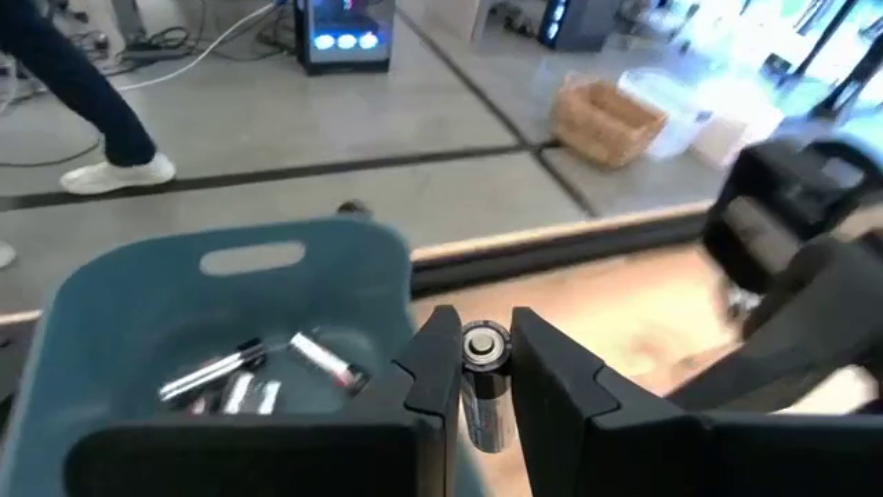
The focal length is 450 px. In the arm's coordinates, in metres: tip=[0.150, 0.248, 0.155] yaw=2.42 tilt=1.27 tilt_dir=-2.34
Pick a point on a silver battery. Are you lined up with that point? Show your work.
Silver battery: at (482, 380)
Where the gripper would land, going straight down: (487, 330)
Error right in the picture ≈ -0.001 m
Error up in the picture ≈ -0.013 m
Picture right, in the arm's axes = (cos(yaw), sin(yaw)) = (cos(2.42), sin(2.42)) = (-0.751, 0.661)
Picture up, in the arm's axes = (-sin(yaw), cos(yaw)) = (-0.661, -0.751)
Move = error right · picture right + error up · picture up = -0.001 · (-0.751, 0.661) + (-0.013) · (-0.661, -0.751) = (0.009, 0.009) m
Goal = tip + move = (0.150, 0.248) + (0.009, 0.009) = (0.159, 0.257) m
Length of the move = √(0.009² + 0.009²) = 0.013 m
Lined up (within 0.02 m)? 0.013 < 0.02, so yes
